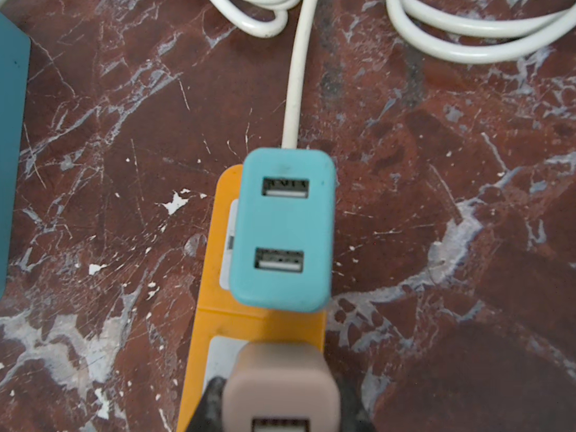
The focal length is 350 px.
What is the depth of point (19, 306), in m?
0.179
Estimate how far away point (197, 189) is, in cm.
18.2
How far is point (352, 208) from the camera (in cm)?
16.9
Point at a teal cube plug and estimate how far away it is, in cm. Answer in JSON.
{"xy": [283, 242], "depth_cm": 9.1}
